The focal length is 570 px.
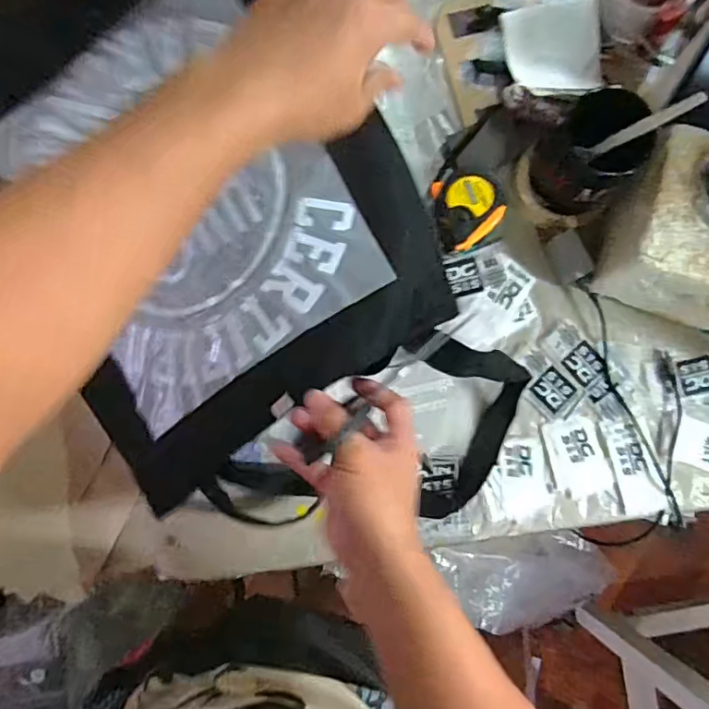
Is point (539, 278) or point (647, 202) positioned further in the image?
point (539, 278)

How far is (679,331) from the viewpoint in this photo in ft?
1.91

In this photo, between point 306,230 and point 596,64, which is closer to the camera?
point 306,230

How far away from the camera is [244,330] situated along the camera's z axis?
18.67 inches

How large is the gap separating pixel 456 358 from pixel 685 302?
0.803ft

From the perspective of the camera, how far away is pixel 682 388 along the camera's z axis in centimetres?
57.5

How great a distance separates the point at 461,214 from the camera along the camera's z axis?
558 millimetres

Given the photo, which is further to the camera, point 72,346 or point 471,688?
point 471,688

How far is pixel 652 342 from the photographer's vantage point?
578 millimetres

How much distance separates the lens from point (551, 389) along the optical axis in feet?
1.88

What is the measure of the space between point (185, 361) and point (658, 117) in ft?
1.52

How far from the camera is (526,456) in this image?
1.846 feet

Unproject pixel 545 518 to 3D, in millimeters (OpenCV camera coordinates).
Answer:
(190, 162, 556)

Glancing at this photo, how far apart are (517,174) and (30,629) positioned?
132.8 cm

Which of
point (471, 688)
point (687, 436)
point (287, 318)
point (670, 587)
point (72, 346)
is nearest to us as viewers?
point (72, 346)

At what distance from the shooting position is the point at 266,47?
29.3 cm

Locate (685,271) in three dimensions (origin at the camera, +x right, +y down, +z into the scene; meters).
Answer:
(0.284, -0.071, 0.475)

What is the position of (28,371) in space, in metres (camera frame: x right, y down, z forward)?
(-0.139, 0.007, 0.248)

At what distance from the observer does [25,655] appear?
48.81 inches

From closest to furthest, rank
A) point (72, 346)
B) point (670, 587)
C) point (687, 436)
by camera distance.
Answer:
point (72, 346) < point (687, 436) < point (670, 587)

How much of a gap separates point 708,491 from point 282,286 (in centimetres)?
47.2

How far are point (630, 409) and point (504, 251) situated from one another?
207 millimetres

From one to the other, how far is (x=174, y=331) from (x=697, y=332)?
523 millimetres
